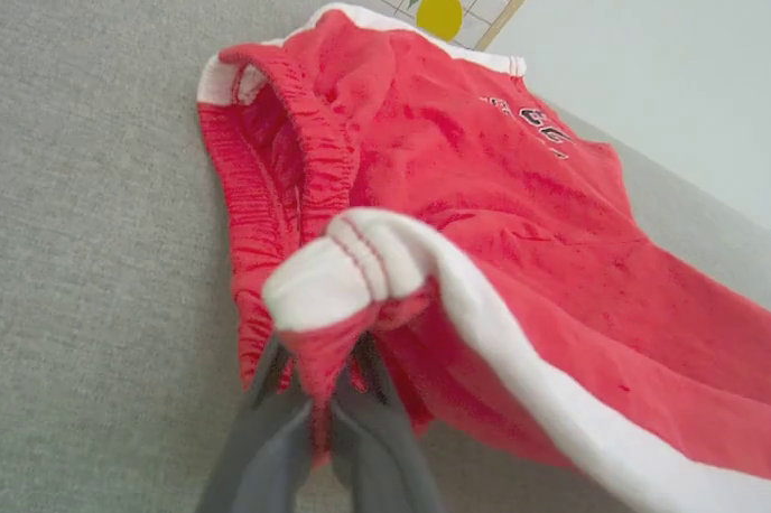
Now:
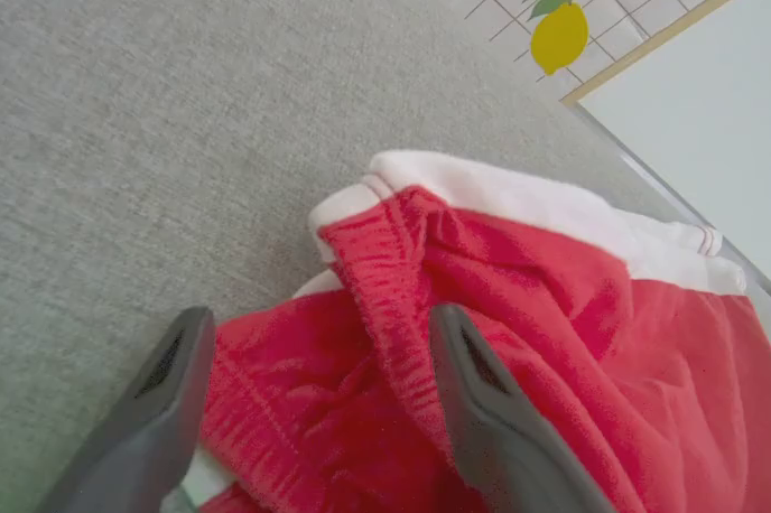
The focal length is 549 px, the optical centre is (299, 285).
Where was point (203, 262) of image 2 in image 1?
[132, 49]
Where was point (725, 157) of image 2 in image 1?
[621, 93]
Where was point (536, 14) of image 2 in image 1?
[413, 0]
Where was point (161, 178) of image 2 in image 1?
[101, 14]
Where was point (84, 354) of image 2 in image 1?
[72, 78]
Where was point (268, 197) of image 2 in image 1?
[168, 26]
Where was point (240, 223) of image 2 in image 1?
[152, 36]
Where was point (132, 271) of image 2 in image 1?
[92, 49]
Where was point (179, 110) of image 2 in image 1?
out of view
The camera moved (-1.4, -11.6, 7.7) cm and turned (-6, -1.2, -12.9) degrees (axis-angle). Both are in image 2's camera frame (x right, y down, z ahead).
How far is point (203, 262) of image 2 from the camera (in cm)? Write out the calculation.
Same point in image 1: (132, 49)
Lens distortion: small
Corrected for the turn = (132, 49) rotated by (6, 1.2, 12.9) degrees = (202, -53)
Disparity in y = -53 - 262 = -315 px
Pixels from centre = -53 - 285 = -338 px
Depth = (focal length * move down - pixels from centre * move ahead) / disparity = (549 * (-11.6) - (-338) * 7.7) / (-315) = (-6368.4 - (-2602.6)) / (-315) = -3765.8 / (-315) = 12.0 cm
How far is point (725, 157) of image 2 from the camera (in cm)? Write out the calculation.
Same point in image 1: (621, 93)
Lens distortion: too large to triangulate
Estimated depth: about 102.5 cm
